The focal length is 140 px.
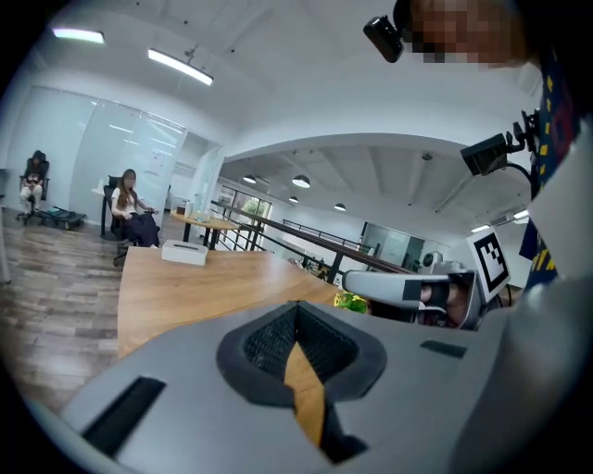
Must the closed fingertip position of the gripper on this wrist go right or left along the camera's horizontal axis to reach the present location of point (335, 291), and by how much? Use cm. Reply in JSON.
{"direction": "right", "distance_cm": 23.2}

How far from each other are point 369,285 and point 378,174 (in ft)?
17.815

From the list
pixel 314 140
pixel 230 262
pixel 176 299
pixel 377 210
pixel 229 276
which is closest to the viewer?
pixel 176 299

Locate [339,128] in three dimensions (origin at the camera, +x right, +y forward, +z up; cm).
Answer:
(49.9, 135.2, 123.3)

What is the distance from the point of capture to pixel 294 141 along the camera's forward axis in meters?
1.756

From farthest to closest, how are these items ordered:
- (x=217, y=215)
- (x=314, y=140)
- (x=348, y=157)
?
(x=348, y=157) → (x=217, y=215) → (x=314, y=140)

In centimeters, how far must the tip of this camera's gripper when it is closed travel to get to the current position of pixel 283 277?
70.7

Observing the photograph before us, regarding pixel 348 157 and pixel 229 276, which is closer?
pixel 229 276

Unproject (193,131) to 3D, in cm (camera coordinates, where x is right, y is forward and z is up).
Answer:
(-221.9, 218.9, 221.2)

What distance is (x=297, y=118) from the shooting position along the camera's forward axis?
1.763 metres

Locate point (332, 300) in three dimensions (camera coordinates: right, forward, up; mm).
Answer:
(185, 672, -343)

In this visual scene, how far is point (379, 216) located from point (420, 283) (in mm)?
6475

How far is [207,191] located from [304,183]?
2.492 meters

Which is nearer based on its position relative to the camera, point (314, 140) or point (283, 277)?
point (283, 277)

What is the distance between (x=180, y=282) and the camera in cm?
41.7

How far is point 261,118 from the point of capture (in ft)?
7.677

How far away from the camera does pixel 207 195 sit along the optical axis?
298.3 cm

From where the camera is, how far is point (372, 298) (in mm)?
116

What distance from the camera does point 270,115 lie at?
2.190m

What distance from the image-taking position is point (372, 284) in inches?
4.73

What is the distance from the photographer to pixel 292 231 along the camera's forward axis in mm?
1578

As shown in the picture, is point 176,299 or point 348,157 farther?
point 348,157

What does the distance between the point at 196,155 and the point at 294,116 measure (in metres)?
2.854

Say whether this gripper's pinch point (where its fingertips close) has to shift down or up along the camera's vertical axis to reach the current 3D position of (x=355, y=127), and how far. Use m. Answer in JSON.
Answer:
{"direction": "up", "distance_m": 1.228}

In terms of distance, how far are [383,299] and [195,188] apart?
15.394ft

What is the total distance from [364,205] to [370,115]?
16.865 ft

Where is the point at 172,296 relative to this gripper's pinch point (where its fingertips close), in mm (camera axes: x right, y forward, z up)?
(-404, 229, -147)
